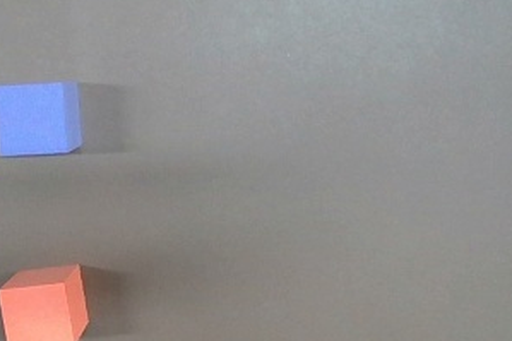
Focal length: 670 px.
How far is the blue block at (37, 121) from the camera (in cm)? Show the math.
Physical span ≈ 5.9 cm
Opposite edges: (35, 85), (40, 155)
Span in pixels = √((40 − 35)² + (155 − 85)²) = 70 px
Distance from the camera = focal length × physical span / span in pixels = 670 × 5.9 / 70 = 56.5 cm
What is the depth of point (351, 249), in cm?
63.7
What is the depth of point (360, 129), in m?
0.616
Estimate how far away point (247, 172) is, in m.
0.628
